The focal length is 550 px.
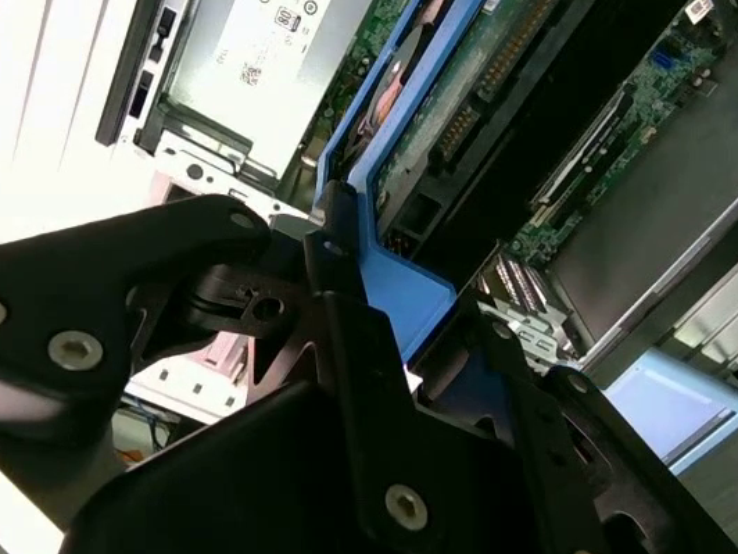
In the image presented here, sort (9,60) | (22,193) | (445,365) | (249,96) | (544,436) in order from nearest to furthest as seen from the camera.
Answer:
(544,436) → (445,365) → (249,96) → (9,60) → (22,193)

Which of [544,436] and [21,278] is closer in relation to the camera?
[21,278]

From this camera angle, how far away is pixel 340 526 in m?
0.064

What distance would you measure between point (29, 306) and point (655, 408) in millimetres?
629

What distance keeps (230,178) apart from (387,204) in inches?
7.15

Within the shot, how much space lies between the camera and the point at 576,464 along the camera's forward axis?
0.299 ft

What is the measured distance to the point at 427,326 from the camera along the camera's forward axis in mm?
135

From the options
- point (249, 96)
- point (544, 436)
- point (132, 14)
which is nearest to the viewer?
point (544, 436)

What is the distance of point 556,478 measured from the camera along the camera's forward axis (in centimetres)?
8.5

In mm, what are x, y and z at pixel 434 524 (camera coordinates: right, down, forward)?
(8, 30, 66)

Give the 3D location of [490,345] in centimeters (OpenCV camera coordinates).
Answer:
(2.7, 1.5, 12.3)

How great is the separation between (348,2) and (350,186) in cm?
15.6

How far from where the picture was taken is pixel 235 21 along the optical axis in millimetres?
276

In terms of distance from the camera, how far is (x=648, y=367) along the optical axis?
1.785 feet

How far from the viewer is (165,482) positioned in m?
0.062

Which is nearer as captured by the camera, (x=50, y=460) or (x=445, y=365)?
(x=50, y=460)

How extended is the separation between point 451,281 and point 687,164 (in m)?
0.339

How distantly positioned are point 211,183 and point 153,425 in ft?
4.587

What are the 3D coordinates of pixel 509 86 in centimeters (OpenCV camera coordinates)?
(3.1, -4.2, 12.2)

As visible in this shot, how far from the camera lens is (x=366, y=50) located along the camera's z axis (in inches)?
16.33

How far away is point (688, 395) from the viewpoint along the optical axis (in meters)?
0.570

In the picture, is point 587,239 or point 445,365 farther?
point 587,239

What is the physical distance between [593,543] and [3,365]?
80 mm
